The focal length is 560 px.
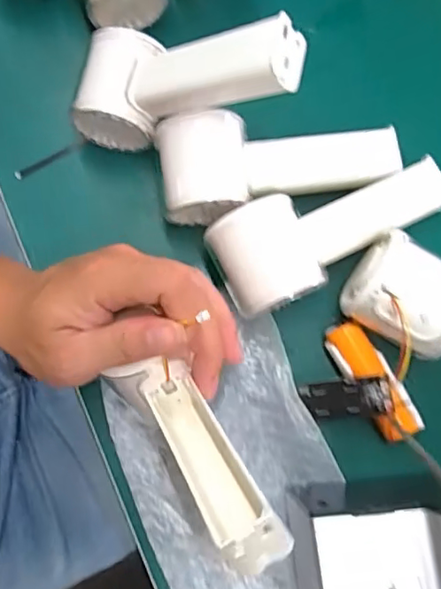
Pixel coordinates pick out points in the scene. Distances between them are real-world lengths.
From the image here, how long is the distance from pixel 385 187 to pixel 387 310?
81 millimetres

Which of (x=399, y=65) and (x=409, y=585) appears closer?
(x=409, y=585)

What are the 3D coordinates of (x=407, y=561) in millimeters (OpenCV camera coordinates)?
(85, 122, 278)

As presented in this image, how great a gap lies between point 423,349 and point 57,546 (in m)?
0.356

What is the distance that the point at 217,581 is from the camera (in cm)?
34.5

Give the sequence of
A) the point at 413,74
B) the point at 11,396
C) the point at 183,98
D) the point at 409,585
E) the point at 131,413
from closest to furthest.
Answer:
the point at 409,585, the point at 183,98, the point at 131,413, the point at 413,74, the point at 11,396

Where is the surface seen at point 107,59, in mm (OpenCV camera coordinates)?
(-70, -145, 336)

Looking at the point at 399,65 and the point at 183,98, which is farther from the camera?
the point at 399,65

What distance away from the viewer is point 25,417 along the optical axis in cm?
50.1

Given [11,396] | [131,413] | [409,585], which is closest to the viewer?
[409,585]

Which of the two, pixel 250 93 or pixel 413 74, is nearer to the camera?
pixel 250 93

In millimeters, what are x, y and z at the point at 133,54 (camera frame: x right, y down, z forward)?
(-53, -147, 335)

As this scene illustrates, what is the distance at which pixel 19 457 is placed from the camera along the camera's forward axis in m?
0.489

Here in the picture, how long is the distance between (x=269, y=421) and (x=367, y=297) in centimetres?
9.5

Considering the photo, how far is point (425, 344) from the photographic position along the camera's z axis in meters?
0.336

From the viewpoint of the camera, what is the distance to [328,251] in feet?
1.142

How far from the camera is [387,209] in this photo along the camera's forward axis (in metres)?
0.359

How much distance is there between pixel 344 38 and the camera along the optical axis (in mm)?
420

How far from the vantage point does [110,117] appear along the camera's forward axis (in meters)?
0.333

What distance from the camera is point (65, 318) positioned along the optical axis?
10.89 inches

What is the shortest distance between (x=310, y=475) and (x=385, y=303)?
0.367 ft

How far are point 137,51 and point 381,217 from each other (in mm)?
181

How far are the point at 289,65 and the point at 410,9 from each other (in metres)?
0.192
